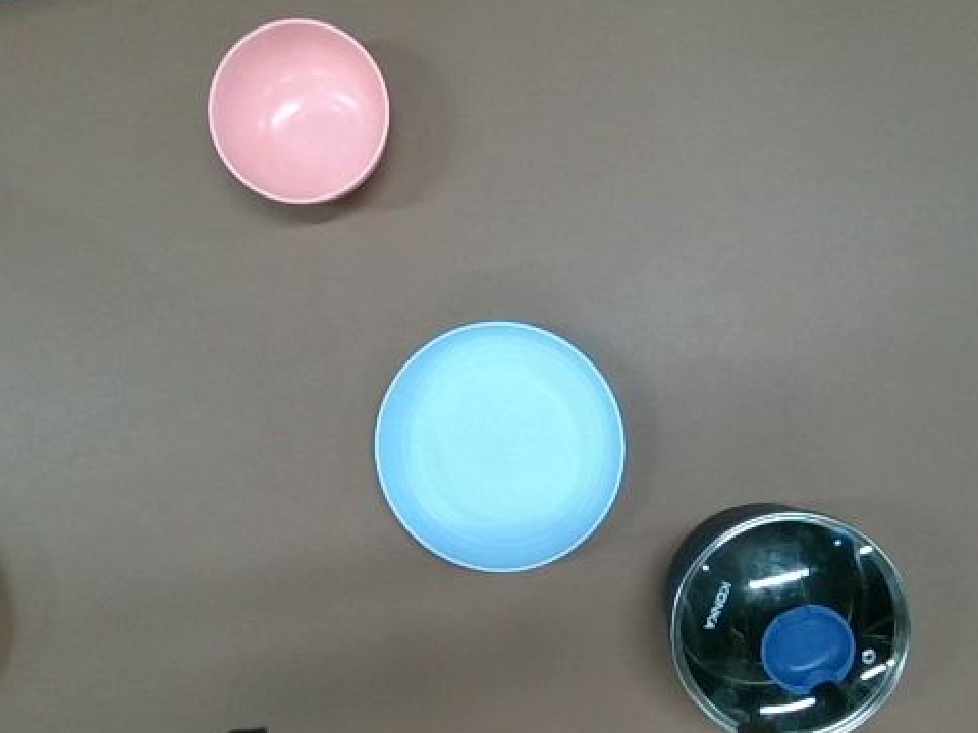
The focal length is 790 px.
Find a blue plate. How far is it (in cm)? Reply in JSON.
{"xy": [500, 446], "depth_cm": 64.6}
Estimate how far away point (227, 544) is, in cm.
65.8
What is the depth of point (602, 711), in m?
0.657
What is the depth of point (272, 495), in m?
0.656
